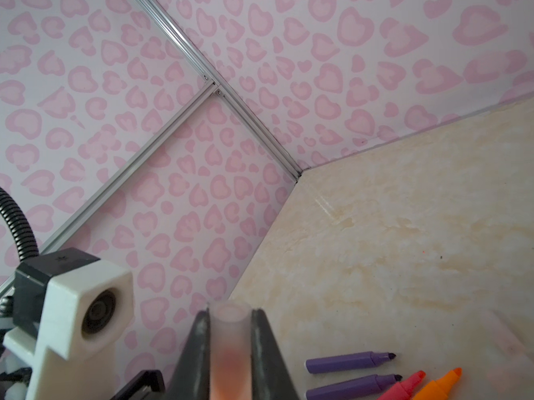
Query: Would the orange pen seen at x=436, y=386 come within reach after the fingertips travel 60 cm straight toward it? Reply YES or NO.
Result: YES.
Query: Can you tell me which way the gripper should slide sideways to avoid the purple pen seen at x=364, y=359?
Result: Left.
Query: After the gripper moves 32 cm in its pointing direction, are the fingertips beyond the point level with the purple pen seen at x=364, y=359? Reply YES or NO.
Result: YES.
